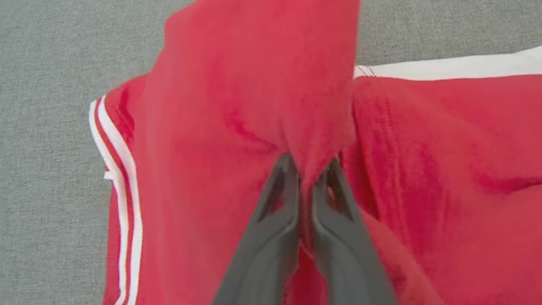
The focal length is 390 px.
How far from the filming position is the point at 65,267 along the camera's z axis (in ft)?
0.860

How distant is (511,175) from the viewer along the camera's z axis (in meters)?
0.202

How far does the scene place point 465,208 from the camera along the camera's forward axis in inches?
7.81

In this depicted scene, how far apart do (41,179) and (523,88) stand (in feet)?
1.058

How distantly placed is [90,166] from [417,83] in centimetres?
22.2

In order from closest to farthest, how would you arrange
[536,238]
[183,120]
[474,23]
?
[183,120] < [536,238] < [474,23]

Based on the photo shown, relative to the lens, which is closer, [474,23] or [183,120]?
[183,120]

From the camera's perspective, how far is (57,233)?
0.269 m

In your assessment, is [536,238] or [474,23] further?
[474,23]

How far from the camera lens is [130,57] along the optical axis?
291 millimetres

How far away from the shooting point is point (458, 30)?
0.247 m

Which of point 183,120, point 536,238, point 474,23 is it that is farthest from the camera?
point 474,23

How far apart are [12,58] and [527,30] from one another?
0.389 meters

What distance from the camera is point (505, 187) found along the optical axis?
20.2 cm

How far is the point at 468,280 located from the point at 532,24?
17.9 centimetres

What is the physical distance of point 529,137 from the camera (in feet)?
0.672

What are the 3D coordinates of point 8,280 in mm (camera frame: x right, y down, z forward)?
(-170, 83, 271)

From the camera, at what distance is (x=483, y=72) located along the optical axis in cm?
22.7

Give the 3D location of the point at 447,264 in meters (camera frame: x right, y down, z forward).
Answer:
(0.092, 0.059, 0.195)

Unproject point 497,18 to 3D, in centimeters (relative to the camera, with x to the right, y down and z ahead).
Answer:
(15.7, -9.4, 24.4)

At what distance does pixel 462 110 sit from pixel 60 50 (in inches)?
11.66
